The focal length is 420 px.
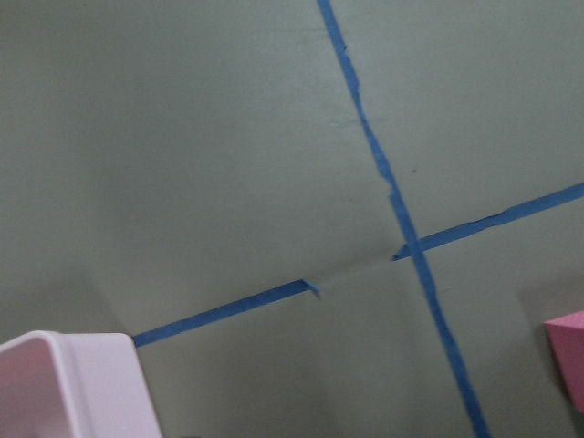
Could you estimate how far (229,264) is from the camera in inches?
13.76

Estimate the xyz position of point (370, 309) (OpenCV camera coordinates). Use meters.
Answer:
(0.060, 0.072, 0.328)

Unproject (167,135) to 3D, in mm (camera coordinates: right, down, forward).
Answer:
(-112, -73, 376)

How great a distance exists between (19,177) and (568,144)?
47.3 centimetres

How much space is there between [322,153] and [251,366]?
0.182 metres

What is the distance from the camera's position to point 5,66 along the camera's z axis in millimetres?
412

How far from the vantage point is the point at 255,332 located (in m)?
0.338

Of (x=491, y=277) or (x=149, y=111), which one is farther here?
(x=149, y=111)

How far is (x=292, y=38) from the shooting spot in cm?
37.4

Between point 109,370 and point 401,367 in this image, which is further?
point 401,367

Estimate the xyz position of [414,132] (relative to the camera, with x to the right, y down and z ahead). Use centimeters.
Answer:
(10.0, -7.0, 34.6)

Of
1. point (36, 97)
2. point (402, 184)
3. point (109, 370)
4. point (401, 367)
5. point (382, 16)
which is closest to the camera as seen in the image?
point (109, 370)

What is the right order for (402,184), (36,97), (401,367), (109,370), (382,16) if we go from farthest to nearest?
(36,97) → (382,16) → (402,184) → (401,367) → (109,370)

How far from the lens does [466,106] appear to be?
343 mm

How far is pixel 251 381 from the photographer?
332mm

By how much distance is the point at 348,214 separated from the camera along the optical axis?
342mm

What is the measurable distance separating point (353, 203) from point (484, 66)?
157mm

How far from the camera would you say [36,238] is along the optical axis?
37.7cm

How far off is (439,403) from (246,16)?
361 mm

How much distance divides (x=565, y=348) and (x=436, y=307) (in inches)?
3.46

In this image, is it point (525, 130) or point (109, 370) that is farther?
point (525, 130)

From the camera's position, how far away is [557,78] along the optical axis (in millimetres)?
337

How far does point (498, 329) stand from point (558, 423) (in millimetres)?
74
